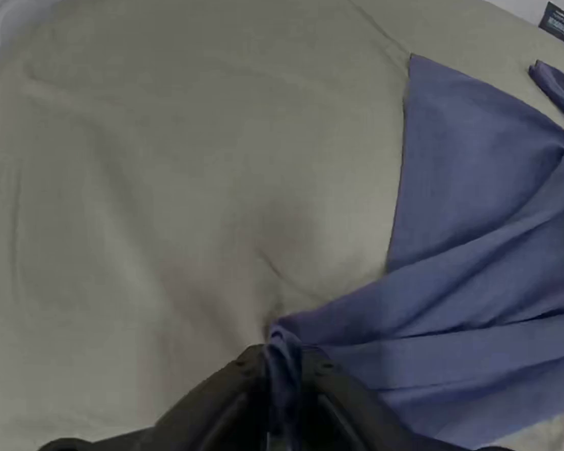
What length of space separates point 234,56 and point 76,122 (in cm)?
15.4

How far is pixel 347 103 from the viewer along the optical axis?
0.669ft

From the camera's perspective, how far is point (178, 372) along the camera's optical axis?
115mm

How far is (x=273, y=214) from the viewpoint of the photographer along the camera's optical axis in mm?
155

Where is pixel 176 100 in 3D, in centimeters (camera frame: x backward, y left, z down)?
(-20.4, 8.3, -9.8)

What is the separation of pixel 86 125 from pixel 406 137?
0.249 m

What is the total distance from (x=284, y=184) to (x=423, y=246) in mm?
87

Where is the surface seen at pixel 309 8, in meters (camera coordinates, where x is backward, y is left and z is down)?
(-0.315, -0.035, -0.291)

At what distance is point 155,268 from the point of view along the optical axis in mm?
138

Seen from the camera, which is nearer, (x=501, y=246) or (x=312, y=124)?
(x=501, y=246)

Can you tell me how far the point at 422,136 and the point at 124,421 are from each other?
25.1cm

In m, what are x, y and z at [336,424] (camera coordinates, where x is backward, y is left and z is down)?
(-0.065, -0.014, 0.054)

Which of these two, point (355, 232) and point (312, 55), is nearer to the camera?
point (355, 232)

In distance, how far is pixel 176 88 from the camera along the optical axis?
8.36 inches

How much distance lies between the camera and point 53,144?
184 millimetres

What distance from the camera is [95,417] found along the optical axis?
0.100 m

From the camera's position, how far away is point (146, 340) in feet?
0.397

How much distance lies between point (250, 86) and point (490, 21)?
63.2 cm

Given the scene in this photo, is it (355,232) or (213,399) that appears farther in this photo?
(355,232)

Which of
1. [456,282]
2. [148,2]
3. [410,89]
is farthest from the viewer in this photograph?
[148,2]

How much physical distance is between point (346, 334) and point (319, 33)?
0.296 m

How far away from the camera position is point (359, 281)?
138 mm

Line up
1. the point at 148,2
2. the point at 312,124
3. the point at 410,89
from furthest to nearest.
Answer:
1. the point at 148,2
2. the point at 410,89
3. the point at 312,124
